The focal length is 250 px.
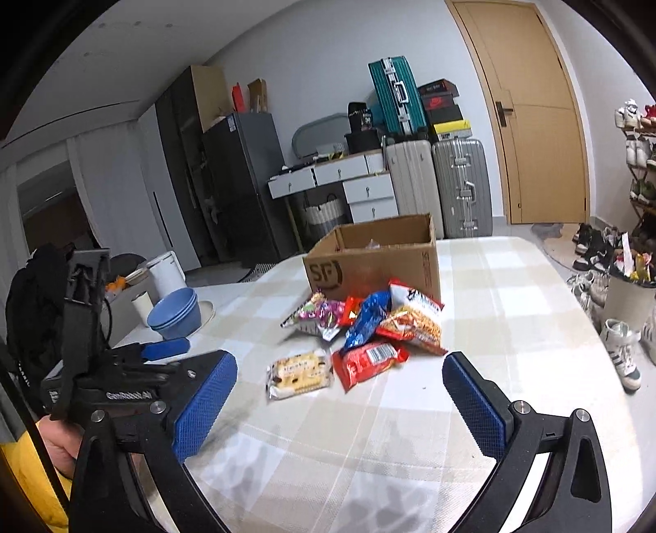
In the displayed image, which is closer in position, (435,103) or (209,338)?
(209,338)

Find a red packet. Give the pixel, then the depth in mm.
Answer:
(366, 362), 265 mm

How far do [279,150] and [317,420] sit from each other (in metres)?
2.374

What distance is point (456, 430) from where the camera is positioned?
0.587ft

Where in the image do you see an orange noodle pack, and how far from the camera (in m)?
[414,323], 0.269 m

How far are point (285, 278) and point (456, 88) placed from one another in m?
1.993

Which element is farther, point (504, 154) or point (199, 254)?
point (199, 254)

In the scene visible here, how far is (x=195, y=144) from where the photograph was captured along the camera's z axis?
191.5 centimetres

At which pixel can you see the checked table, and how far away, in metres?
[492, 328], 0.275 metres

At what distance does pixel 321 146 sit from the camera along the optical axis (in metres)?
1.950

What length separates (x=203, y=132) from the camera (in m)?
1.781

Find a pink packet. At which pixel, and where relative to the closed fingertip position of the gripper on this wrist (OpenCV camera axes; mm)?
(320, 313), offset (-26, 4, 213)

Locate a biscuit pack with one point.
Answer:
[299,375]

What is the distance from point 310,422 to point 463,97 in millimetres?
2386

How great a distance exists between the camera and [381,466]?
0.558ft

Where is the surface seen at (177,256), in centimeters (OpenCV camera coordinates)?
(-212.6, -37.1, 280.8)

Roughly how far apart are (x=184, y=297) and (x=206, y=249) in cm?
230.2

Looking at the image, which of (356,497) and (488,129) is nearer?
(356,497)

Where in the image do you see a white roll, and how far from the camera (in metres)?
(141,308), 0.739 metres

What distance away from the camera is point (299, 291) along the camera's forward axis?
545 mm

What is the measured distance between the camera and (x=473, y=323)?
0.295m

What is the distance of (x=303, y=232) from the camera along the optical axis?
83.28 inches

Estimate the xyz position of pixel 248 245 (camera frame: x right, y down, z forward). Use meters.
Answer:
(-0.840, -0.362, 2.226)
